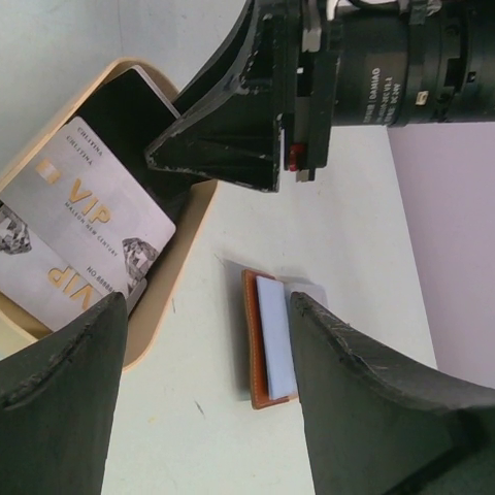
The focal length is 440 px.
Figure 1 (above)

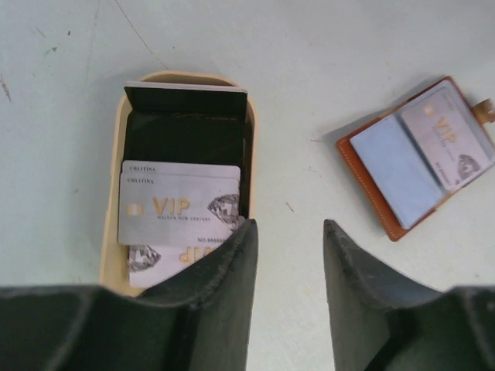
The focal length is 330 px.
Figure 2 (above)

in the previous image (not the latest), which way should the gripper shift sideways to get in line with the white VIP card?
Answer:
left
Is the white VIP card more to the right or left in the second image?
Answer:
right
